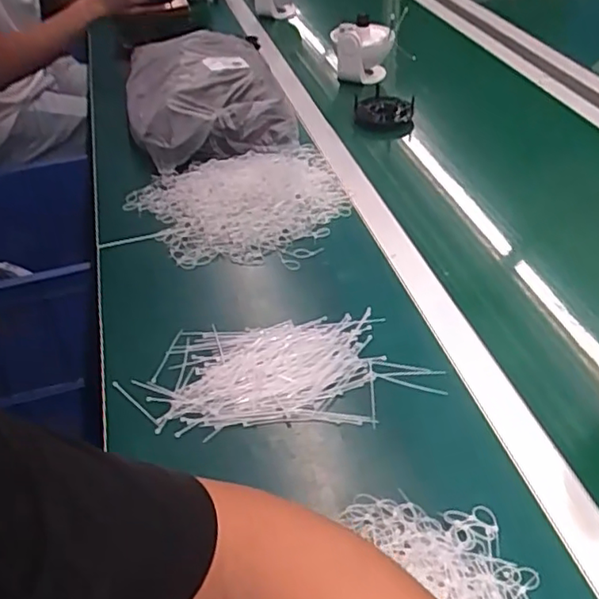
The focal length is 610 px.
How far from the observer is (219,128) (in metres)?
0.880

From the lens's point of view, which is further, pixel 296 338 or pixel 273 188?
pixel 273 188

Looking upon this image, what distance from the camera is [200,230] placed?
790 millimetres

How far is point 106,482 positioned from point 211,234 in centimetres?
51.2

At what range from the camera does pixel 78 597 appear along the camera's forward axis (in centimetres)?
26.5

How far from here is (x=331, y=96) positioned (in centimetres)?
109.8

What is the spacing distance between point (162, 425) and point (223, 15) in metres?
0.747

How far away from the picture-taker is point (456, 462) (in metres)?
0.535

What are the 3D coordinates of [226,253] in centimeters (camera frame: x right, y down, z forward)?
(-9.0, -5.6, 74.6)

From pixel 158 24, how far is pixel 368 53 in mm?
391

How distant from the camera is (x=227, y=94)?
92.8 cm

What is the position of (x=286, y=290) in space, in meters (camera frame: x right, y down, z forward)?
(-0.015, -0.010, 0.700)

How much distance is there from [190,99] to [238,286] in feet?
1.108

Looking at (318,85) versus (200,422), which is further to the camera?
(318,85)

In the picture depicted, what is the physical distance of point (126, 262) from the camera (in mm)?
744

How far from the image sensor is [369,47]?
3.619 feet

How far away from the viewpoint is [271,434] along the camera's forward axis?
0.555 metres

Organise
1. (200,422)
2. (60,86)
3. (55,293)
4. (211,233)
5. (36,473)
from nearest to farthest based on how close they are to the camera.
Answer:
(36,473) < (200,422) < (211,233) < (55,293) < (60,86)

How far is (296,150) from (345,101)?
0.259 meters

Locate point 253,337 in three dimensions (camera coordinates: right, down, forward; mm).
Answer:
(-49, 41, 641)

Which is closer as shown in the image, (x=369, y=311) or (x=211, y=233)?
(x=369, y=311)

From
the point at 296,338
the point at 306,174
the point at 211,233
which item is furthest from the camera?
the point at 306,174
